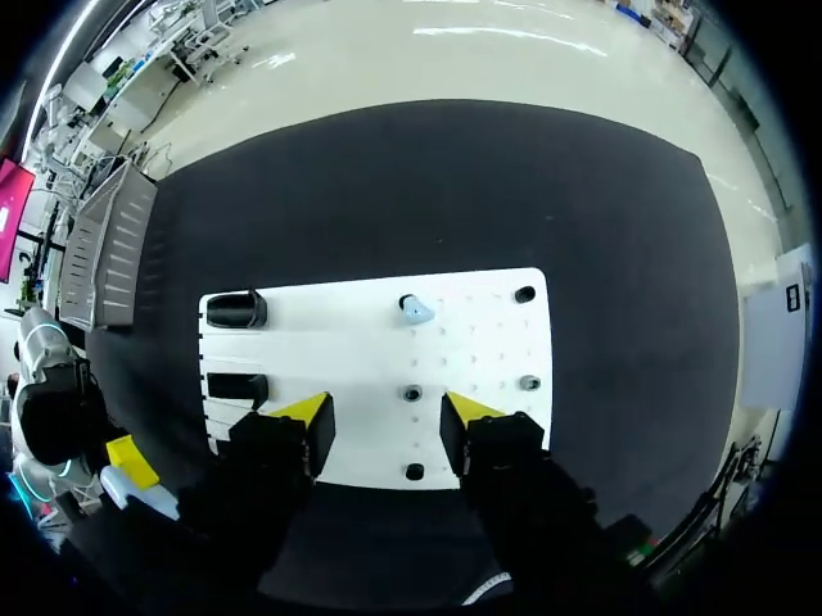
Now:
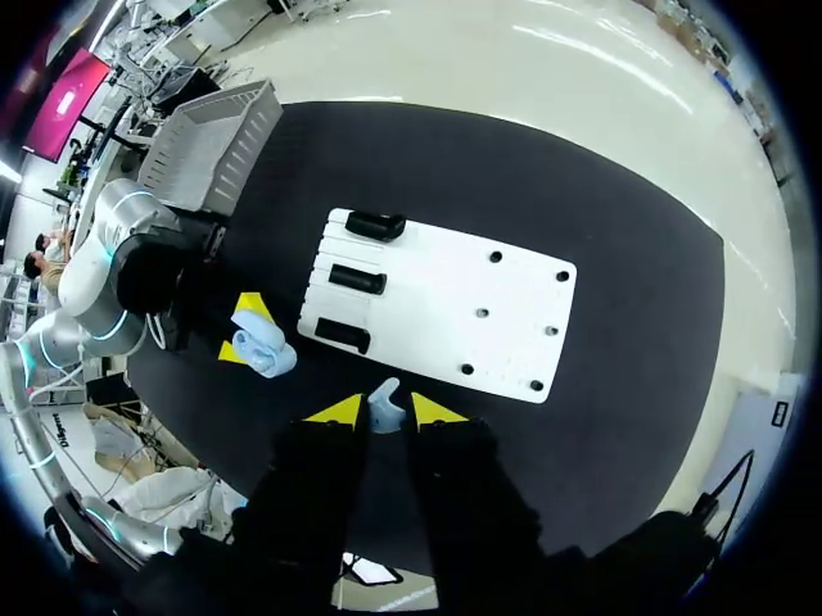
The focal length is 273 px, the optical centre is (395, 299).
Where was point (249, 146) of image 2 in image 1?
[129, 243]
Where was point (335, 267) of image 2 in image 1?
[210, 377]
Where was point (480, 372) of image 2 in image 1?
[435, 471]
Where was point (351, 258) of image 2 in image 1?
[229, 358]
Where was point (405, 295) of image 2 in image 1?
[302, 390]
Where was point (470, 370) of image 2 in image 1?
[419, 472]
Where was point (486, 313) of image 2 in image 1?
[415, 394]
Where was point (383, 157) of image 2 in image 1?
[243, 210]
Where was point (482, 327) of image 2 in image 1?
[417, 412]
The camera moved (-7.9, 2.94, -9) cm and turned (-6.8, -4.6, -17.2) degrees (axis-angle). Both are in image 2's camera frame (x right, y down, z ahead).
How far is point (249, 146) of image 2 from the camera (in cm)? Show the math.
Match in image 1: (129, 243)
Lens distortion: too large to triangulate
Estimated depth ≈ 33.0 cm
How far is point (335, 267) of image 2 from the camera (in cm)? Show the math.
Match in image 1: (210, 377)
Lens distortion: too large to triangulate
Estimated depth ≈ 27.8 cm
